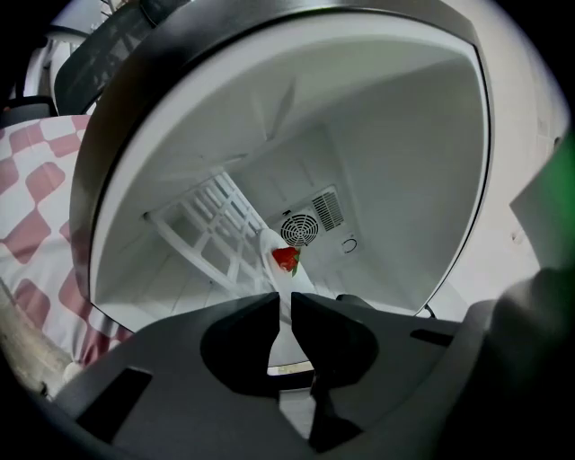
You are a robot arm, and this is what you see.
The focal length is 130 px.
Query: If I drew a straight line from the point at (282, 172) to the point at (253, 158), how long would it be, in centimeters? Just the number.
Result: 5.3
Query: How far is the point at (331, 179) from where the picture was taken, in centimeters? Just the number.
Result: 23.5
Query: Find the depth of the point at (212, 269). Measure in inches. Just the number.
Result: 3.1
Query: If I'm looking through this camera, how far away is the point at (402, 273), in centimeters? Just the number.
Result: 20.0
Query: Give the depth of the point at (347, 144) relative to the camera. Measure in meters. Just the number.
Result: 0.174
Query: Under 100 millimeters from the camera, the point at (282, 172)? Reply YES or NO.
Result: NO
